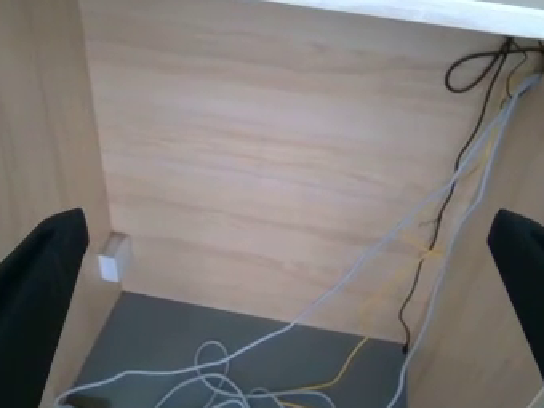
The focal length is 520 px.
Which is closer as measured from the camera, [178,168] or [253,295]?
[178,168]

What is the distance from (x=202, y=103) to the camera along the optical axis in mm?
951

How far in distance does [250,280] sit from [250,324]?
0.119 meters

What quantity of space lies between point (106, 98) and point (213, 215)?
0.316m

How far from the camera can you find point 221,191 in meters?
1.070

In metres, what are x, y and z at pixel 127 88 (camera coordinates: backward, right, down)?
(-0.954, -0.259, -0.205)

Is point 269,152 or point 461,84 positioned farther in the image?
point 269,152

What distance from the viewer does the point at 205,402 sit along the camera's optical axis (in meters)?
1.122

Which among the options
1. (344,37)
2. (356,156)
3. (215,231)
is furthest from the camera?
(215,231)

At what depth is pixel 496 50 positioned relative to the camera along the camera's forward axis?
0.825 meters

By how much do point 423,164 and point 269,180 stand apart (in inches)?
11.28

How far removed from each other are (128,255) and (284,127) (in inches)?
19.55

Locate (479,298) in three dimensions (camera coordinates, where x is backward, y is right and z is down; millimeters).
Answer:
(-862, 340, 156)

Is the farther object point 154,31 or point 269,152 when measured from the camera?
point 269,152

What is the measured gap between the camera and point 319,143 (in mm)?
967

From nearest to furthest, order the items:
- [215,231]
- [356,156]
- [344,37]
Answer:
1. [344,37]
2. [356,156]
3. [215,231]

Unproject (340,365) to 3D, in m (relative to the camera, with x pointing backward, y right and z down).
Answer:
(-1.193, 0.158, 0.374)

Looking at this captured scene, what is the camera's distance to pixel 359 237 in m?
1.091

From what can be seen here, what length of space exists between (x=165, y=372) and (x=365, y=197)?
595mm

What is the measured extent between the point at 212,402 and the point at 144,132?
59.4 cm

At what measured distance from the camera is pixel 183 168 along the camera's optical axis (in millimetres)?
1050

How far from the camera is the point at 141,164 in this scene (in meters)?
1.056

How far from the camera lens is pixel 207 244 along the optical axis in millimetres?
1168
